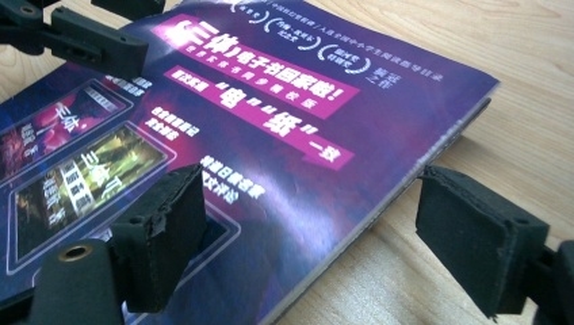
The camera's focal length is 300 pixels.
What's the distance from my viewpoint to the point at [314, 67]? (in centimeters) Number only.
14.1

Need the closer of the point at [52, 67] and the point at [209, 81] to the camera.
point at [209, 81]

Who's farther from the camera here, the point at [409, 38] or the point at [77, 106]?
point at [409, 38]

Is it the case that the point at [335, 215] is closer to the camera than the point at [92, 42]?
yes

